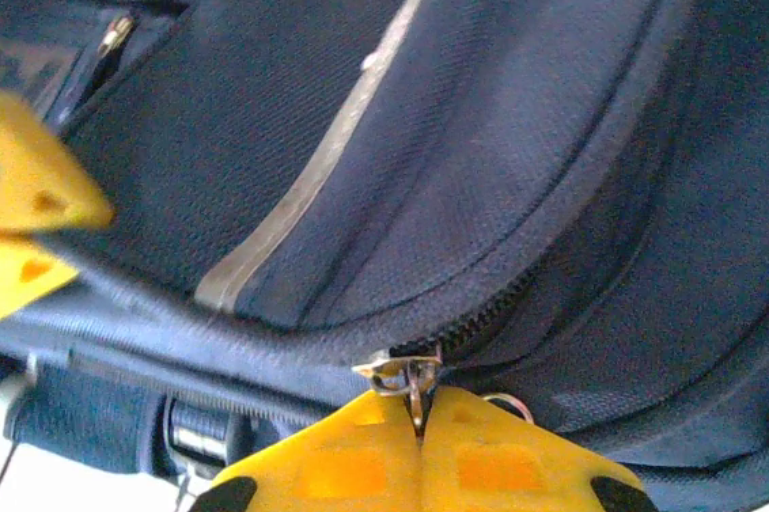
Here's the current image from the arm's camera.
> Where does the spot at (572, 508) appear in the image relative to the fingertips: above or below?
The spot at (572, 508) appears below the fingertips in the image.
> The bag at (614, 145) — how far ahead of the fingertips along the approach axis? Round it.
2 cm forward.
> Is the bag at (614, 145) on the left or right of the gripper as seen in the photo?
Pretty sure it's right.
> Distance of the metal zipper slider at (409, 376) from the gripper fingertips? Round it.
It measures 1 cm.
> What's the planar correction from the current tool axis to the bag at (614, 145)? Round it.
Shift 3 cm right and 4 cm up.
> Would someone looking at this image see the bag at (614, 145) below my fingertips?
No.
